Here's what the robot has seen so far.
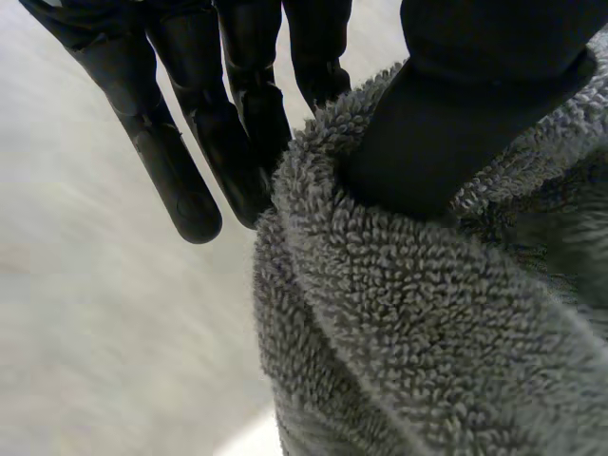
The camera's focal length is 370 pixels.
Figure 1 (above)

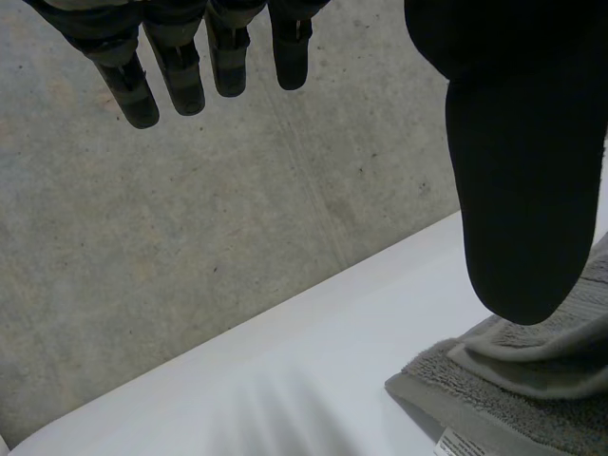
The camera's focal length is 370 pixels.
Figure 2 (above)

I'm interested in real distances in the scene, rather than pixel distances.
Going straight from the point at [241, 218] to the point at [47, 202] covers 28.3 centimetres.
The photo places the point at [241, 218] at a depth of 62.2 centimetres.
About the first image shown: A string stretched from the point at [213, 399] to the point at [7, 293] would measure 32.1 centimetres.
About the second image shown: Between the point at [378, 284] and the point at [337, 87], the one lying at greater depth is the point at [337, 87].
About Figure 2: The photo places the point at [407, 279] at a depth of 49.5 centimetres.
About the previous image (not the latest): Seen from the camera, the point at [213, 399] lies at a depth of 57.5 centimetres.
